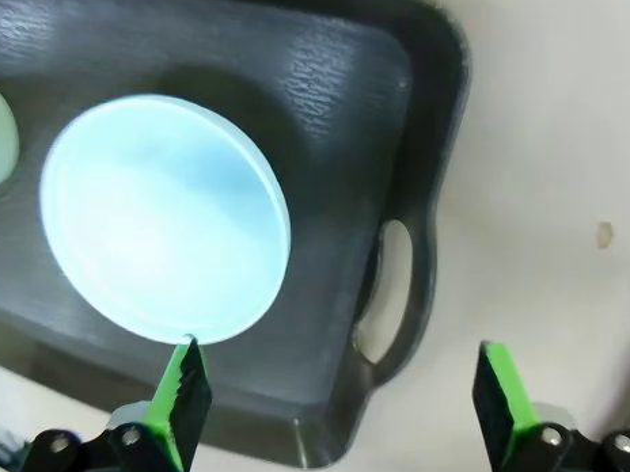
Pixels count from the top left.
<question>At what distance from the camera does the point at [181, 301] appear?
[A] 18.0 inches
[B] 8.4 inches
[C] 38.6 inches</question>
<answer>[B]</answer>
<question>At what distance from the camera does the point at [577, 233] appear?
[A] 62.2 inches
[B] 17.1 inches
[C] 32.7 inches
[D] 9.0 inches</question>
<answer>[D]</answer>
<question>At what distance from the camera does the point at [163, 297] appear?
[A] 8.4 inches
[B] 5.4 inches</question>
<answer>[A]</answer>
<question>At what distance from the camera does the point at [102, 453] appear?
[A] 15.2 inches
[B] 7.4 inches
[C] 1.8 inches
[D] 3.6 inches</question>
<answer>[D]</answer>
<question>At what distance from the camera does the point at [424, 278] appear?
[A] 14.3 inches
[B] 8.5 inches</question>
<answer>[B]</answer>
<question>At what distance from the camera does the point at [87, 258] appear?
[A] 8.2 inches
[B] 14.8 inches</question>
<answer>[A]</answer>
